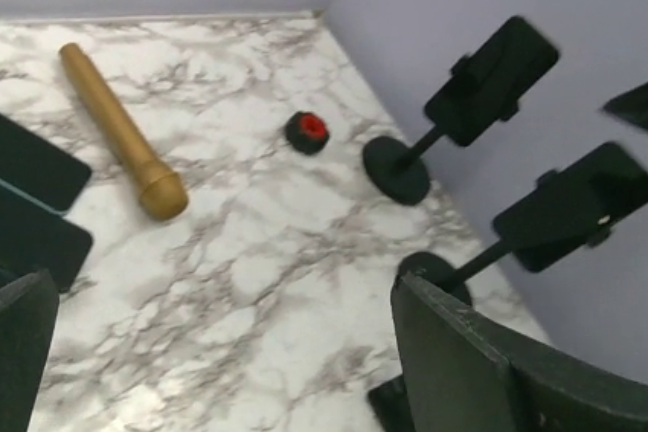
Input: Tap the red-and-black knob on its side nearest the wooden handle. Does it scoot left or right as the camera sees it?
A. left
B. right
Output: B
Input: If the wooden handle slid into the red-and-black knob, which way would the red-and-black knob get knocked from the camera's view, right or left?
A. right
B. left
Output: A
